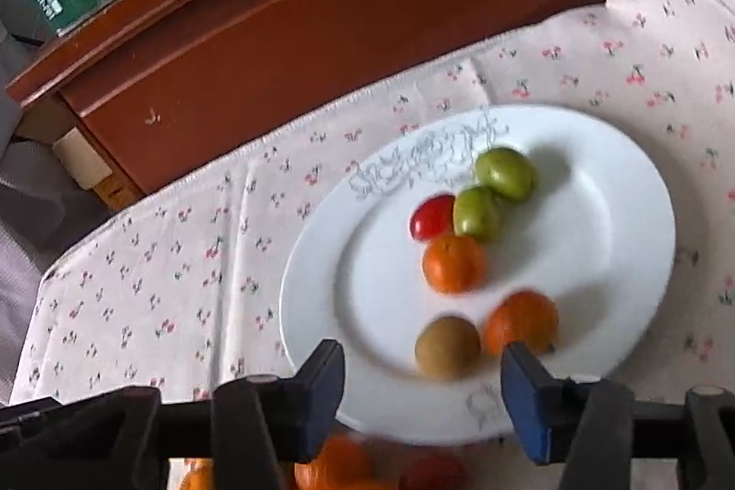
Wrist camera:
Scanning the photo from top to bottom, which of the orange at (454, 260) or the green fruit at (500, 168) would you reach last? Format: JSON
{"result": "the orange"}
Moving your eyes downward from the top of the picture, which do you hit first: the green fruit at (500, 168) or the orange at (454, 260)? Format: JSON
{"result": "the green fruit"}
